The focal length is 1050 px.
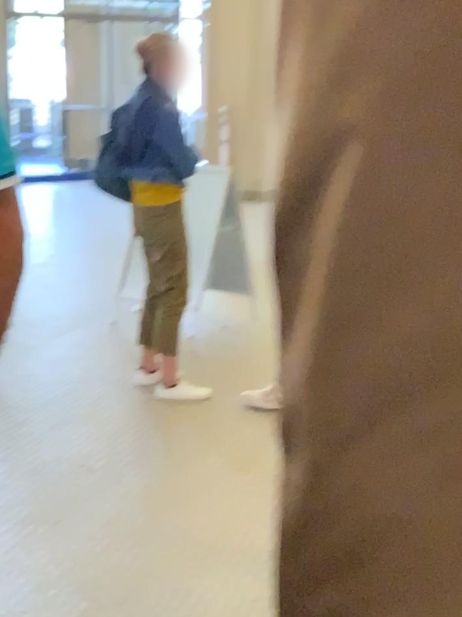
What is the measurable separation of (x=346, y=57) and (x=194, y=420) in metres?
4.30

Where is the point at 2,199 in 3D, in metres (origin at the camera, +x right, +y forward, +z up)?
(-0.33, 1.57, 0.16)

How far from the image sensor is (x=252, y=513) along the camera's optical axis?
3.59 m

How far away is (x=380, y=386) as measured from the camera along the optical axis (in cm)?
37

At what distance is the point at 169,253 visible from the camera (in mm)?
4986

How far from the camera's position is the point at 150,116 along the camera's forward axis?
474cm

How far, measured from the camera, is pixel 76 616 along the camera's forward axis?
112 inches

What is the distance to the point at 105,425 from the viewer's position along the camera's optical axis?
4.52 m

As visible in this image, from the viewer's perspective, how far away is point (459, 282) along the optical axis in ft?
1.16

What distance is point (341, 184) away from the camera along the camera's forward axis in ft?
1.23

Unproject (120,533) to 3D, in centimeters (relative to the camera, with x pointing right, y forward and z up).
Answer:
(-36, 341, -74)

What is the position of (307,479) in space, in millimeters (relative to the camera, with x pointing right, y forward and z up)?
(29, 402, -66)

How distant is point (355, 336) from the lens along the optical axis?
1.23 ft
